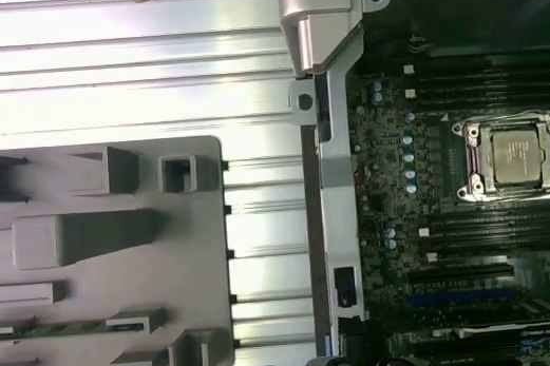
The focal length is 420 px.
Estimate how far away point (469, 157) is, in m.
0.36
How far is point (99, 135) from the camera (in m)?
0.37
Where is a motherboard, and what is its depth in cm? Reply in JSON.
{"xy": [514, 183], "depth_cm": 35.3}
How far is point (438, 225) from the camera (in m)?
0.35
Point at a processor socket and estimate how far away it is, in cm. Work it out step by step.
Location: (514, 150)
Edge pixels: (509, 115), (516, 200)
Apparent span = √((516 - 509)² + (200 - 115)²) = 85 px
True span ≈ 7.4 cm
Distance = focal length × true span / apparent span = 420 × 7.4 / 85 = 36.6 cm
